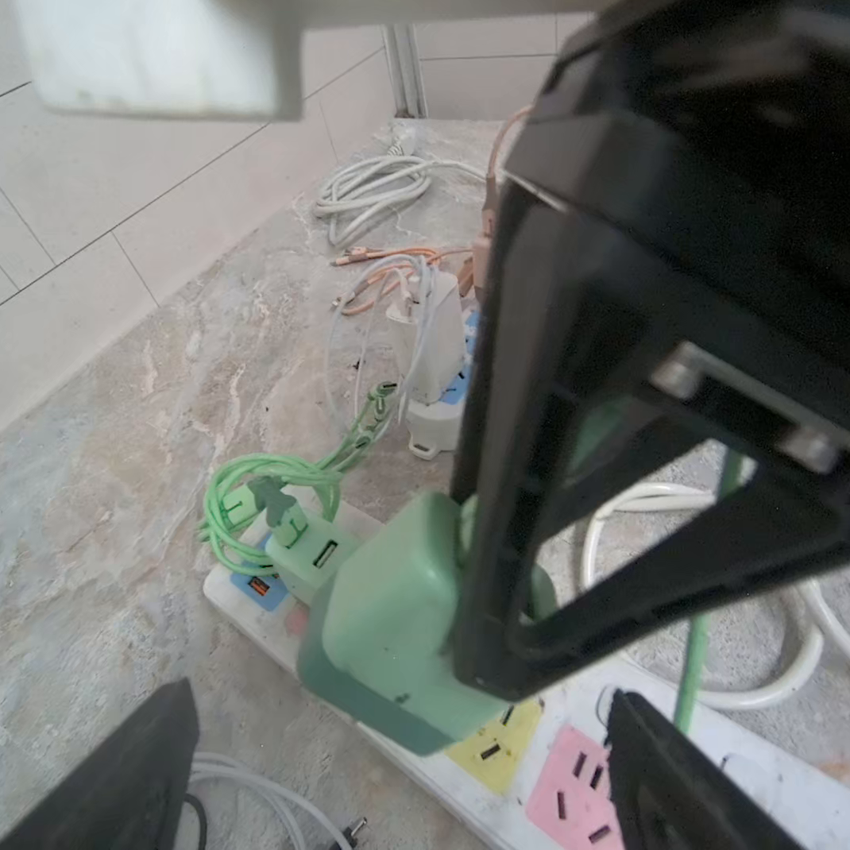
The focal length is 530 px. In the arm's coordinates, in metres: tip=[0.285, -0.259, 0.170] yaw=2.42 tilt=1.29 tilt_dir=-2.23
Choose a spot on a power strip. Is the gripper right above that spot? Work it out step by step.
Power strip: pixel (517, 785)
Going straight down, the gripper lands: below the image
Gap right in the image ≈ 0.015 m
Gap up in the image ≈ 0.020 m
Image right, in the arm's axes = (cos(yaw), sin(yaw)) = (cos(2.42), sin(2.42)) = (-0.751, 0.661)
Image up, in the arm's axes = (-sin(yaw), cos(yaw)) = (-0.661, -0.751)
Move = gap right · image right + gap up · image up = 0.015 · (-0.751, 0.661) + 0.020 · (-0.661, -0.751) = (-0.024, -0.005) m
Goal = tip + move = (0.285, -0.259) + (-0.024, -0.005) = (0.261, -0.264) m
Distance to move = √((-0.024)² + (-0.005)²) = 0.025 m
Lined up (within 0.02 m)? 0.025 ≥ 0.02, so no
